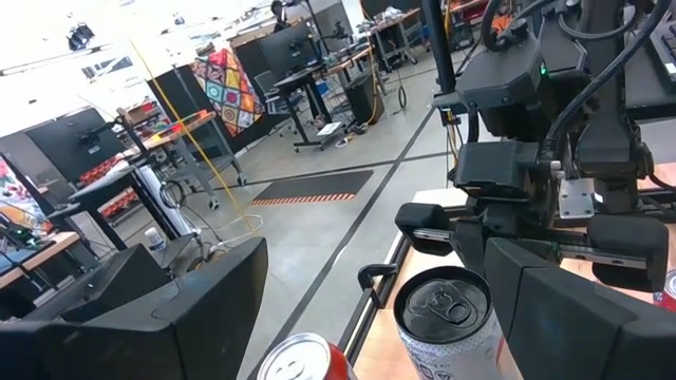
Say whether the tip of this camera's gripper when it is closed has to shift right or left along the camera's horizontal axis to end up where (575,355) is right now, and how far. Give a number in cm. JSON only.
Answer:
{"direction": "right", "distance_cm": 3.6}

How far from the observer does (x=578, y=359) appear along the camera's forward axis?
66 millimetres

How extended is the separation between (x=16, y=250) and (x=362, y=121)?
3574 mm

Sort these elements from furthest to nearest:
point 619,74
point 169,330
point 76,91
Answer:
point 76,91 > point 619,74 > point 169,330

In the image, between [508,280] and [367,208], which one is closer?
[508,280]

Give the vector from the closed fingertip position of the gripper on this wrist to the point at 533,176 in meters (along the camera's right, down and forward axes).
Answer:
(0.117, -0.030, 0.115)

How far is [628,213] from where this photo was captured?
547 millimetres

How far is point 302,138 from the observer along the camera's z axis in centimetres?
486.0

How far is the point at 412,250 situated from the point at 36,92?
539.4 cm

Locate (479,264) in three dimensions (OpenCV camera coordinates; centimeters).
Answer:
(10.5, 5.4, 25.9)

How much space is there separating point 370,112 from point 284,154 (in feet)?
4.33

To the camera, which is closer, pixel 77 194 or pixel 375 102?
pixel 77 194

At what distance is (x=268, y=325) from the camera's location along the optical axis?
2.00m

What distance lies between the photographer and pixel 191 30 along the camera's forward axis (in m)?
5.09

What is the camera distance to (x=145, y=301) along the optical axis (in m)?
0.07

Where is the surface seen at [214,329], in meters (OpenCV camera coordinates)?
(-0.026, 0.029, 0.071)

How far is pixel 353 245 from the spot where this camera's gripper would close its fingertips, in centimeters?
229.8

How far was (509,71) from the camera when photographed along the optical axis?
0.805 feet

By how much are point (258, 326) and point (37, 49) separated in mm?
4686

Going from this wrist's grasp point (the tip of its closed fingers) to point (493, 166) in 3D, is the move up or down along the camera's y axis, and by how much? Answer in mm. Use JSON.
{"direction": "up", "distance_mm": 37}

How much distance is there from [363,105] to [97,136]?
2.88m

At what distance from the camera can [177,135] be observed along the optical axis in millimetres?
3505

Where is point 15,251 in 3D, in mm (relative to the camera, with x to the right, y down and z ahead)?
(-2113, 380, 2198)

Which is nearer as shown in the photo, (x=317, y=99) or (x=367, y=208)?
(x=367, y=208)

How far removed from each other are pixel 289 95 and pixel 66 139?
2.40 m

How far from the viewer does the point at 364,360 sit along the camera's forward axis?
35.1cm

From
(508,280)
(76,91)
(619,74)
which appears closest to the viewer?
(508,280)
